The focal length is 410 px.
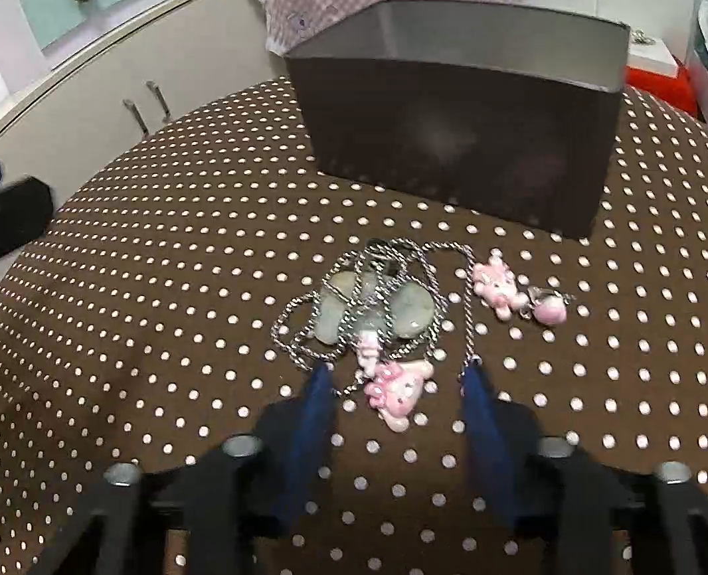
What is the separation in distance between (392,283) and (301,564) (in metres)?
0.098

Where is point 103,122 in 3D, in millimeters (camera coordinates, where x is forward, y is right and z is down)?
(639, -495, -307)

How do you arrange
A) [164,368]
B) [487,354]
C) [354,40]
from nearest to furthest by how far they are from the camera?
[487,354], [164,368], [354,40]

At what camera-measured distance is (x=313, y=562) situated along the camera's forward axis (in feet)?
0.327

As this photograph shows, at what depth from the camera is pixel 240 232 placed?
0.643 ft

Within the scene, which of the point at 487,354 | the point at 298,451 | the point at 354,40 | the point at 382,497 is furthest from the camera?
the point at 354,40

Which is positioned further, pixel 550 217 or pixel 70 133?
pixel 70 133

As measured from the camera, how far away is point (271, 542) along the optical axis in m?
0.106

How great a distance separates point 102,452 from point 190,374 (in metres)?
0.053

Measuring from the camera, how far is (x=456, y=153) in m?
0.152

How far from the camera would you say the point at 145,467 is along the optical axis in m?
0.128

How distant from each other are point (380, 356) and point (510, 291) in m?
0.050

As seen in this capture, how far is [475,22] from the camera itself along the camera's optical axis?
7.11 inches

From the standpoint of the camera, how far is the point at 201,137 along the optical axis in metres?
0.273

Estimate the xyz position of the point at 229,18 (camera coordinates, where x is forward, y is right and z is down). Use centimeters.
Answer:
(80.6, -32.0, -64.0)

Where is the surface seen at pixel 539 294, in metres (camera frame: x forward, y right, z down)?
(0.130, 0.063, 0.003)

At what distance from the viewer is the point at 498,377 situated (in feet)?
0.405

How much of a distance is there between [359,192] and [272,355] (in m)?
0.090

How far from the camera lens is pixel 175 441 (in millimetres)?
133

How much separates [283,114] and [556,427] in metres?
0.252

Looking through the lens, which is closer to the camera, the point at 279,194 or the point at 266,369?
the point at 266,369

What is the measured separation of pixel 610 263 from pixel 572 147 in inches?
2.03

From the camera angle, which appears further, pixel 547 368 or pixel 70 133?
pixel 70 133
